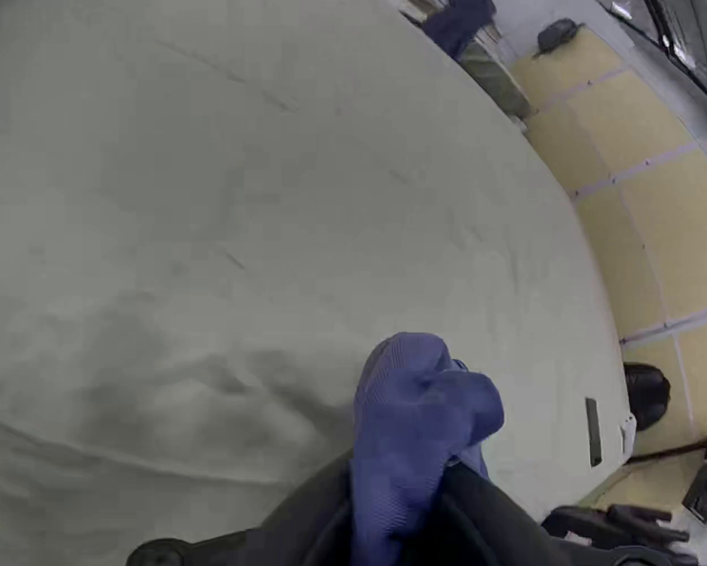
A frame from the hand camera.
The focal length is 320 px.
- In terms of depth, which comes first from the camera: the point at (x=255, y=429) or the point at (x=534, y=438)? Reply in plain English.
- The point at (x=255, y=429).
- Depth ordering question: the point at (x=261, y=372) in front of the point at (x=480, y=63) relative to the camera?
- yep
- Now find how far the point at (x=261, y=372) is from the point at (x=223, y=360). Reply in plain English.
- Somewhere around 2.7 centimetres.
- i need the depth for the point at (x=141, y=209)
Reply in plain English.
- I'd estimate 18.8 centimetres.
